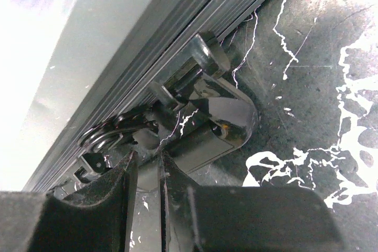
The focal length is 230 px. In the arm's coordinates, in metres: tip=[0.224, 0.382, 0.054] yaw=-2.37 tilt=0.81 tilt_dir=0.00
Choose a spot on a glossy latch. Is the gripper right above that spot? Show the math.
Glossy latch: pixel (208, 131)
Going straight down, the gripper lands at: (174, 138)
Offset right in the image ~ 0.036 m
Offset up in the image ~ 0.020 m
Image right, in the arm's axes = (cos(yaw), sin(yaw)) = (cos(-2.37), sin(-2.37)) = (-0.717, -0.697)
Image up, in the arm's axes = (-sin(yaw), cos(yaw)) = (0.697, -0.717)
Move = offset right * image right + offset up * image up = 0.036 * (-0.717, -0.697) + 0.020 * (0.697, -0.717) = (-0.012, -0.039) m
New position = tip + move = (0.224, 0.382) + (-0.012, -0.039) = (0.212, 0.343) m
Length of the move = sqrt((-0.012)**2 + (-0.039)**2) = 0.041 m
Lined up (within 0.02 m)? 0.041 >= 0.02, so no
